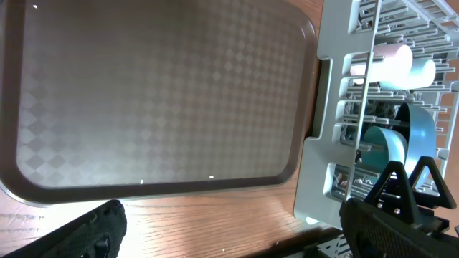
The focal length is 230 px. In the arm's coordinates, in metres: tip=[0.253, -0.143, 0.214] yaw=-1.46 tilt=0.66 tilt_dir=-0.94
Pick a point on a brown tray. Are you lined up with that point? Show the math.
Brown tray: pixel (158, 93)
Where the gripper would land if lowered straight down: (125, 134)
Offset right in the image ≈ 0.041 m
Offset up in the image ≈ 0.050 m
Image right, in the arm's axes = (cos(yaw), sin(yaw)) = (cos(-1.46), sin(-1.46)) = (0.111, -0.994)
Image up, in the arm's axes = (-sin(yaw), cos(yaw)) = (0.994, 0.111)
Move = offset right · image right + offset up · image up = 0.041 · (0.111, -0.994) + 0.050 · (0.994, 0.111) = (0.054, -0.035) m
Target = tip + move = (0.253, -0.143) + (0.054, -0.035) = (0.307, -0.178) m
Distance to move = √(0.054² + (-0.035)²) = 0.064 m
Lined up (within 0.02 m)? 0.064 ≥ 0.02, so no
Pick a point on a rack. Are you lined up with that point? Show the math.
Rack: pixel (323, 143)
Where the gripper would land if lowered straight down: (125, 134)
Offset right in the image ≈ 0.315 m
Offset up in the image ≈ -0.036 m
Image right, in the arm's axes = (cos(yaw), sin(yaw)) = (cos(-1.46), sin(-1.46)) = (0.111, -0.994)
Image up, in the arm's axes = (-sin(yaw), cos(yaw)) = (0.994, 0.111)
Move = offset right · image right + offset up · image up = 0.315 · (0.111, -0.994) + (-0.036) · (0.994, 0.111) = (-0.001, -0.317) m
Target = tip + move = (0.253, -0.143) + (-0.001, -0.317) = (0.252, -0.460) m
Distance to move = √((-0.001)² + (-0.317)²) = 0.317 m
Lined up (within 0.02 m)? 0.317 ≥ 0.02, so no
